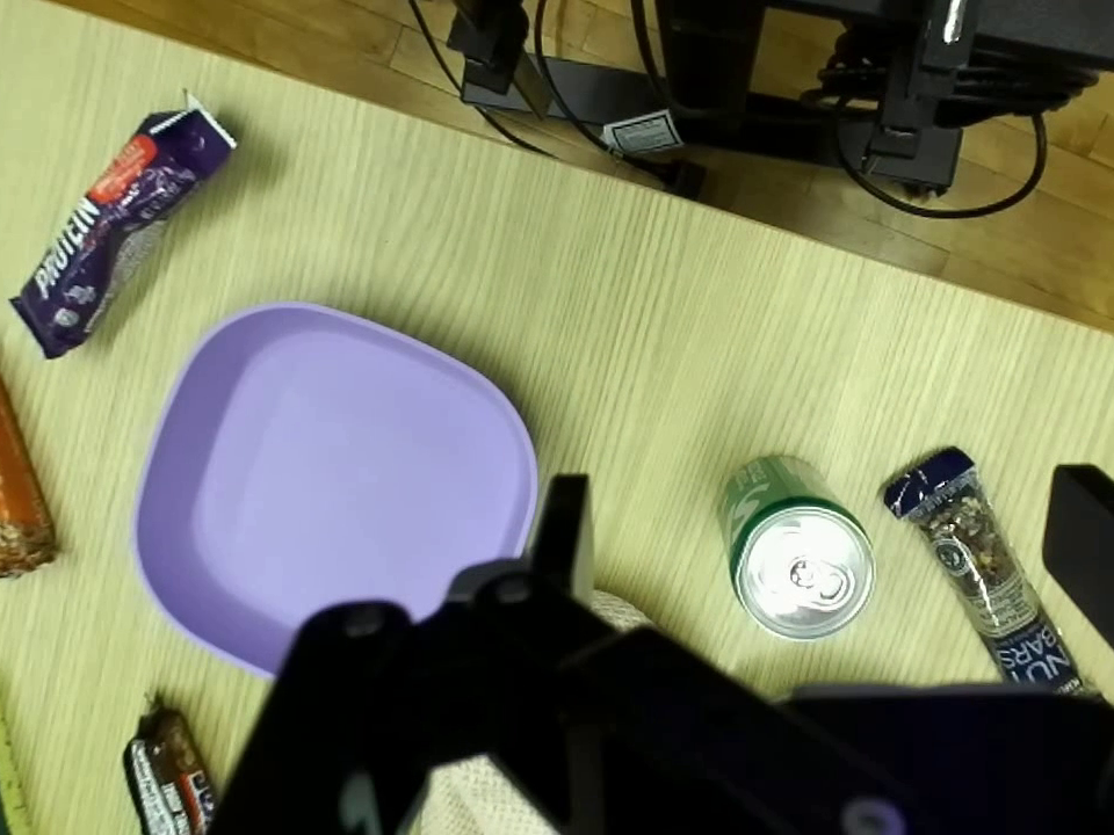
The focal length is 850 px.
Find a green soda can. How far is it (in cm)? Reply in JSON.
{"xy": [780, 498], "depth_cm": 33.5}
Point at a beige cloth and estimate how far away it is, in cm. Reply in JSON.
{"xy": [478, 799], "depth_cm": 37.8}
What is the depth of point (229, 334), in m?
0.404
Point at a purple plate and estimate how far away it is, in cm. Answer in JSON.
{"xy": [339, 465], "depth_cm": 43.4}
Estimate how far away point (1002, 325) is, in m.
0.414
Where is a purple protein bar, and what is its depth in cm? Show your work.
Location: (125, 226)
Edge pixels: (31, 334), (208, 112)
Size in pixels = sqrt((208 - 31)^2 + (334 - 112)^2) = 284 px
True size: about 14.0 cm
Distance from the camera = focal length * true size / size in pixels = 850 * 14.0 / 284 = 41.9 cm
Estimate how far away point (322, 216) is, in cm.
42.1
